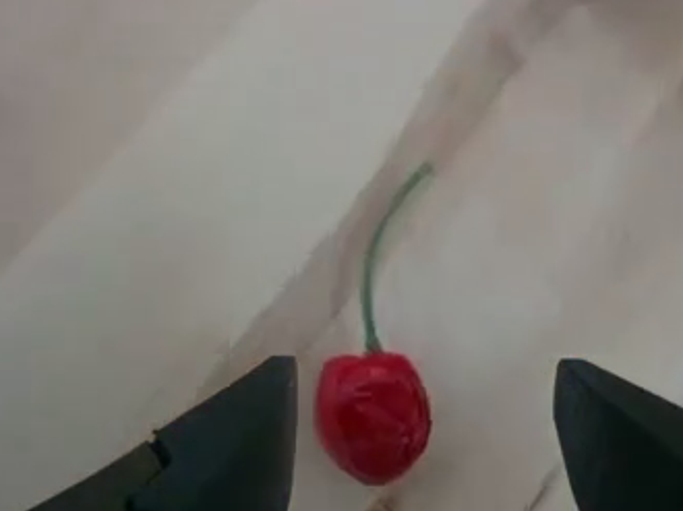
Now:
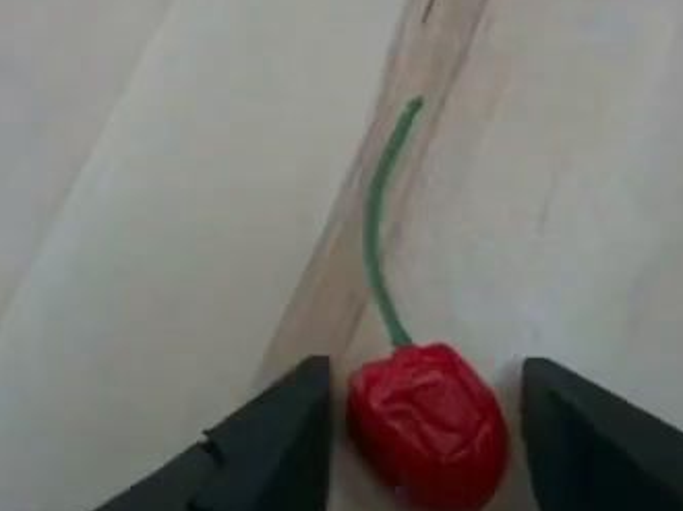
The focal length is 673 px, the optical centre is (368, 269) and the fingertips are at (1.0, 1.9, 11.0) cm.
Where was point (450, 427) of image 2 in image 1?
[395, 417]
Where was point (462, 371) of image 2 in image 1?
[412, 377]
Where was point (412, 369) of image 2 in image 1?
[376, 369]
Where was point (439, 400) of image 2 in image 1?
[391, 396]
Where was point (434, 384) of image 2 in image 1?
[389, 384]
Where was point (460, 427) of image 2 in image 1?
[402, 418]
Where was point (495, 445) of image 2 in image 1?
[421, 435]
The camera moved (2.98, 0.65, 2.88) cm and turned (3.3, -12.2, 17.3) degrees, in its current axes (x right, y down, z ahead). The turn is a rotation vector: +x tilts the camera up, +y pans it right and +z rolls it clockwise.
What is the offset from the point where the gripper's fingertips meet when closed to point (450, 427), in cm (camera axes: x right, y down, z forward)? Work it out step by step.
Match in image 1: (395, 417)
Lens distortion: small
Corrected for the turn = (395, 417) rotated by (-3.3, 12.2, -17.3) degrees = (593, 427)
Disparity in x = 593 - 450 = 143 px
Pixels from centre = 593 - 368 = 225 px
Depth = (focal length * move right - pixels from centre * move ahead) / disparity = (673 * 2.98 - 225 * 2.88) / 143 = (2005.54 - 648) / 143 = 1357.54 / 143 = 9.5 cm
Right of the camera = (x - centre x) * depth / focal length = (450 - 368) * 9.5 / 673 = 1.2 cm
Down from the camera = (y - centre y) * depth / focal length = (427 - 269) * 9.5 / 673 = 2.2 cm
Offset = (right, down, depth) - fingertips = (1.2, 2.2, 9.5) - (1.0, 1.9, 11.0) = (0.2, 0.3, -1.5) cm
Between the fingers? yes
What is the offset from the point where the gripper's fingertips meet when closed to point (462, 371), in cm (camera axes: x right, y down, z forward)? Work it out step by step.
Match in image 1: (412, 377)
Lens distortion: small
Corrected for the turn = (412, 377) rotated by (-3.3, 12.2, -17.3) degrees = (598, 381)
Disparity in x = 598 - 462 = 136 px
Pixels from centre = 598 - 368 = 230 px
Depth = (focal length * move right - pixels from centre * move ahead) / disparity = (673 * 2.98 - 230 * 2.88) / 136 = (2005.54 - 662.4) / 136 = 1343.14 / 136 = 9.9 cm
Right of the camera = (x - centre x) * depth / focal length = (462 - 368) * 9.9 / 673 = 1.4 cm
Down from the camera = (y - centre y) * depth / focal length = (371 - 269) * 9.9 / 673 = 1.5 cm
Offset = (right, down, depth) - fingertips = (1.4, 1.5, 9.9) - (1.0, 1.9, 11.0) = (0.4, -0.4, -1.1) cm
Between the fingers? yes
